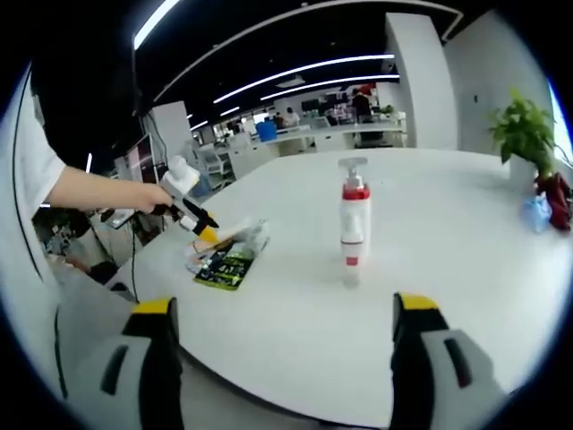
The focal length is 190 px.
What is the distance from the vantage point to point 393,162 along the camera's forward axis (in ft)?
2.271

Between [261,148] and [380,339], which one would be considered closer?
[380,339]

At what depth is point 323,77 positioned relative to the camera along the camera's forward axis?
4.628 meters

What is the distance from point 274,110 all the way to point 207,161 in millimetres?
2898

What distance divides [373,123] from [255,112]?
365.5cm

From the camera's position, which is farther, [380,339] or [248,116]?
[248,116]

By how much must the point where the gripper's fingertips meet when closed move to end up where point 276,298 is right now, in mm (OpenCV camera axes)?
(-24, 72, 134)

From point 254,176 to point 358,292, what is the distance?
0.818 metres

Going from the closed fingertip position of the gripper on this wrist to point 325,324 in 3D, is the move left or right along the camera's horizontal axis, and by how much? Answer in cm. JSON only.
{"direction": "right", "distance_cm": 4.1}

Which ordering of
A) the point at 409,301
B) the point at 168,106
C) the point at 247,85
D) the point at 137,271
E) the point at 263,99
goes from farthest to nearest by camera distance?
the point at 263,99 > the point at 247,85 > the point at 168,106 > the point at 137,271 > the point at 409,301

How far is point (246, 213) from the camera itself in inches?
22.17

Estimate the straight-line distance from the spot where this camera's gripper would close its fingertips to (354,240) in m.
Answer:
0.114

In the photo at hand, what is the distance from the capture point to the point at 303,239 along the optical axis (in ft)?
1.247

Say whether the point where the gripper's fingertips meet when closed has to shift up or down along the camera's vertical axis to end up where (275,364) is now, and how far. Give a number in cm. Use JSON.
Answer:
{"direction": "down", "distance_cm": 12.1}

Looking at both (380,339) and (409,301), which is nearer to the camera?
(409,301)

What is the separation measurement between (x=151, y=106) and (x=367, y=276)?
5333 mm

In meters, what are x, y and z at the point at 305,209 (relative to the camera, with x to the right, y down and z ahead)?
(0.057, -0.013, 0.500)

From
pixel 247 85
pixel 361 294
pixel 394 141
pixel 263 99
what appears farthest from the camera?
pixel 263 99

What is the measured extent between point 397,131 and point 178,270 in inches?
99.68

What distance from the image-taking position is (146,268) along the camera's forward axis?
0.404 metres

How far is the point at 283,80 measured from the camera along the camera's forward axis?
15.099 feet

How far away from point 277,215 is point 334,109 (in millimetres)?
4842

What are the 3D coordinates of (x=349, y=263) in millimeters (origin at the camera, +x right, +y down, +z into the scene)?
(85, 65, 230)

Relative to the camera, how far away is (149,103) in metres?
3.126

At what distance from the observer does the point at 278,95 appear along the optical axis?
493.6cm

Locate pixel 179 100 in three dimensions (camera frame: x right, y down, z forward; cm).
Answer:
(-287.5, -310.2, 385.4)

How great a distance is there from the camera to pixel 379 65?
3765 mm
